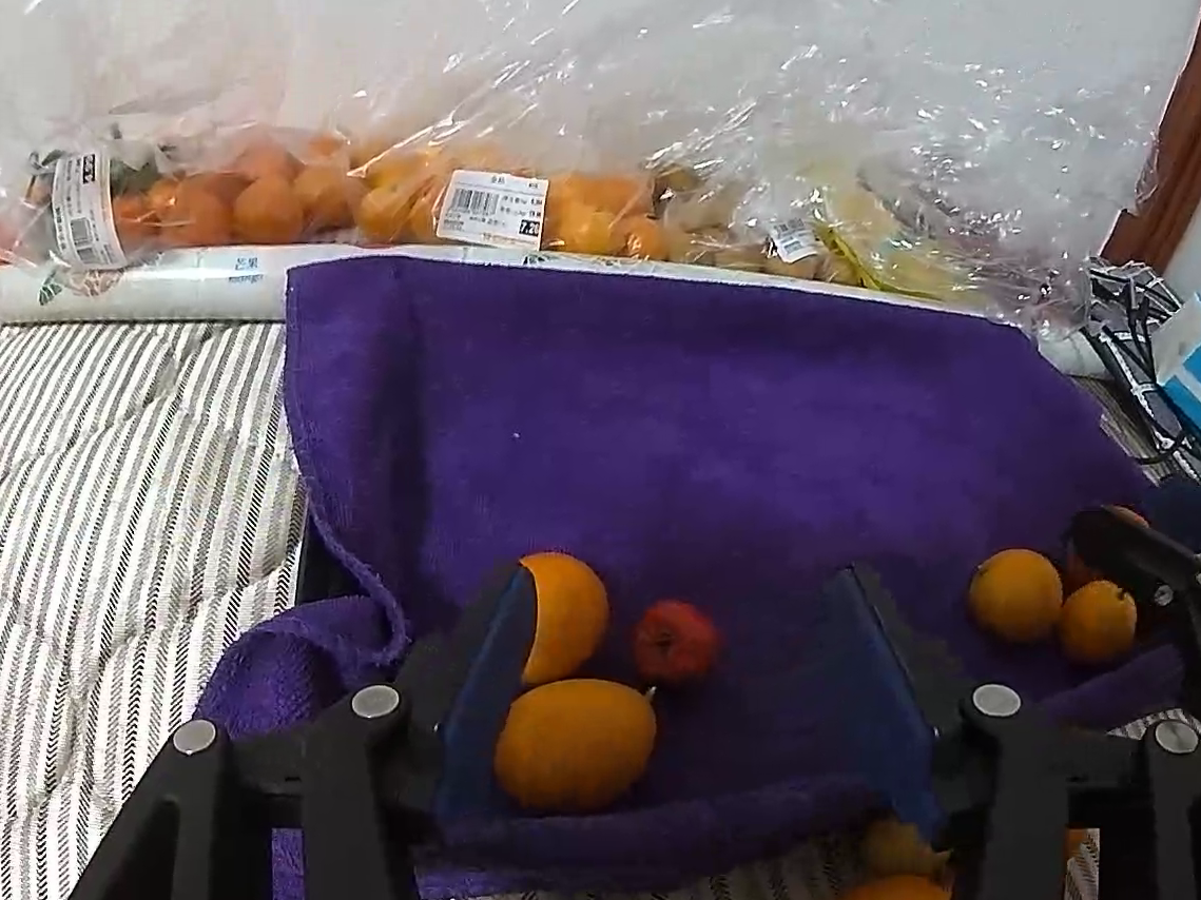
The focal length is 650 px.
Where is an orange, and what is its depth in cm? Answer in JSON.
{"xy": [1014, 592], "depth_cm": 19.5}
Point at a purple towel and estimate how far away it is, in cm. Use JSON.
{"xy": [722, 445], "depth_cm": 24.9}
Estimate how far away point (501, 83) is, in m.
0.296
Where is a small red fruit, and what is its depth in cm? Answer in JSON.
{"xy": [675, 645], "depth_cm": 16.1}
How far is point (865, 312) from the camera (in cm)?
30.1
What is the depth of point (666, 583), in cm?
19.6
